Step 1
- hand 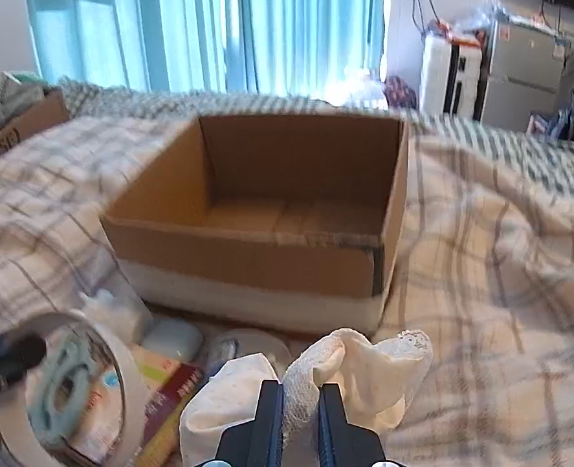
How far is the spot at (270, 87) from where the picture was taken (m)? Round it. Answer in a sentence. The spot at (270, 87) lies at roughly 2.52 metres from the camera.
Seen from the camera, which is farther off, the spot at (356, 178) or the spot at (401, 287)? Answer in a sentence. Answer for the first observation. Between the spot at (356, 178) and the spot at (401, 287), the object deeper in the scene is the spot at (356, 178).
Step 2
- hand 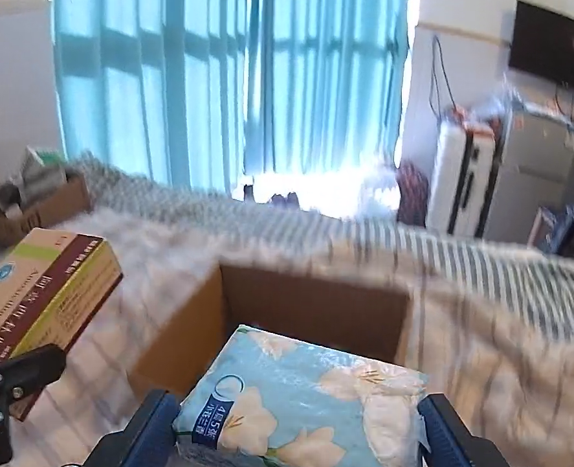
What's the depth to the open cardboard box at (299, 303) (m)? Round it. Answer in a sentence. Measured from the camera, the open cardboard box at (299, 303) is 0.44 metres away.
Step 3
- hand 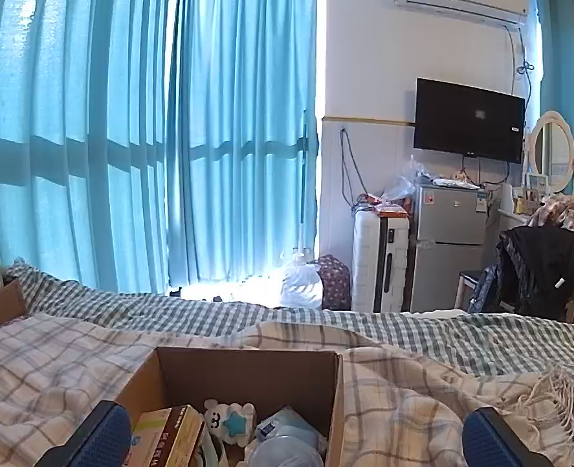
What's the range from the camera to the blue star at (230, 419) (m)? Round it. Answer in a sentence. Relative to the camera, the blue star at (230, 419) sits at a depth of 0.40 metres.
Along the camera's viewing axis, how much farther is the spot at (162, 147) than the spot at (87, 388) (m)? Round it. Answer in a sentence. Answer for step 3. Along the optical axis, the spot at (162, 147) is offset behind the spot at (87, 388) by 1.89 metres.
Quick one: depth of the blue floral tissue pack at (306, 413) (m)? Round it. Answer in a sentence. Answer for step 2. From the lens, the blue floral tissue pack at (306, 413) is about 0.10 metres away.
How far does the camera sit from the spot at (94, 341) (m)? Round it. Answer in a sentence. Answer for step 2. The estimated depth of the spot at (94, 341) from the camera is 0.42 metres.
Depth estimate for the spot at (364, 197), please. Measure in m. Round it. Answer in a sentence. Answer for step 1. The z-distance from the camera to the spot at (364, 197) is 0.42 metres.
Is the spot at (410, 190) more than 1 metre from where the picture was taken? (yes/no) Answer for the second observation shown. Yes
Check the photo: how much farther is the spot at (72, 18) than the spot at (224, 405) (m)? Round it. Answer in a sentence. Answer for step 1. Depth-wise, the spot at (72, 18) exceeds the spot at (224, 405) by 0.93 metres.
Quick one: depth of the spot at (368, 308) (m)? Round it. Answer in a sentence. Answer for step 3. Relative to the camera, the spot at (368, 308) sits at a depth of 2.13 metres.
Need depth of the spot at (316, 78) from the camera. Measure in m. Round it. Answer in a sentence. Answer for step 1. The estimated depth of the spot at (316, 78) from the camera is 2.44 metres.
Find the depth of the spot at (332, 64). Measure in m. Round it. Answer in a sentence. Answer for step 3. From the lens, the spot at (332, 64) is about 2.29 metres away.
